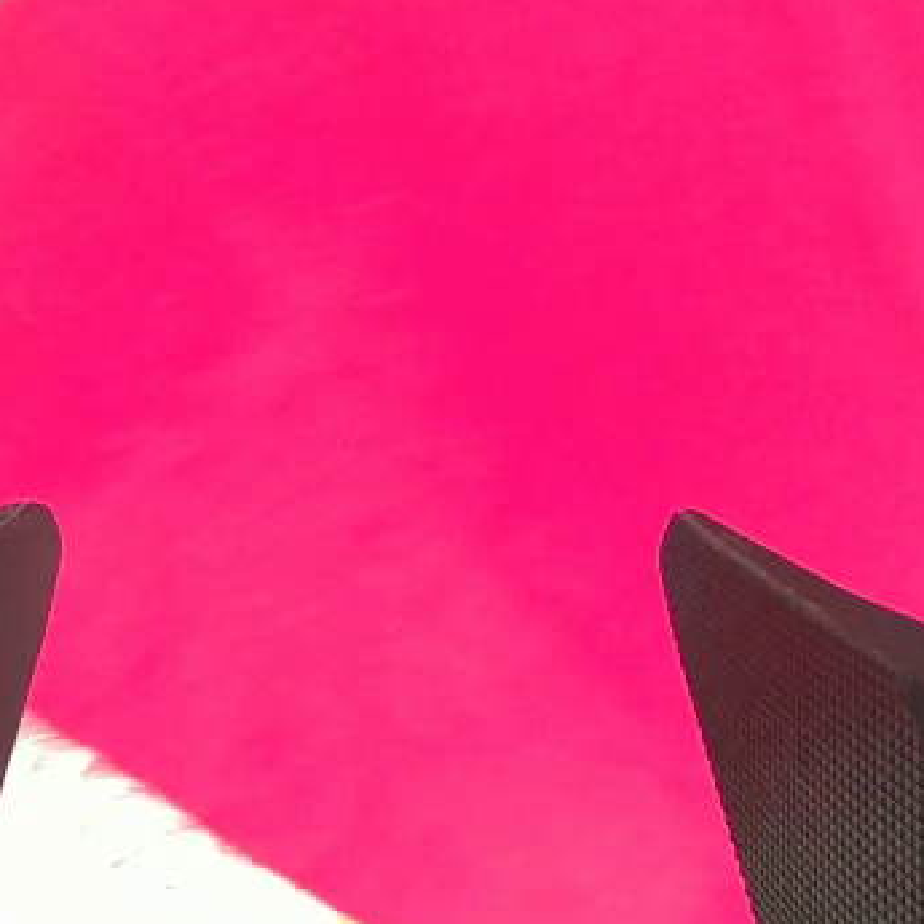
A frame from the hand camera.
**How far laterally do the gripper fingers have to travel to be aligned with the red cloth at (542, 290)?
A: left: 5.1cm
B: right: 5.1cm**
B

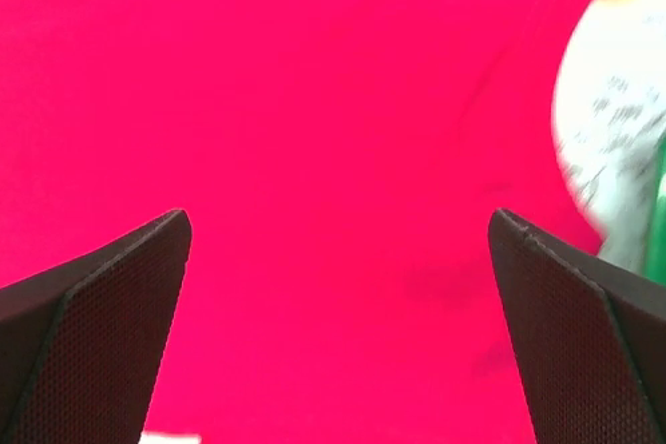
**How far laterally do the gripper fingers have to travel to be aligned with the red cloth at (264, 68)?
A: right: 5.3cm
B: left: 5.3cm**
B

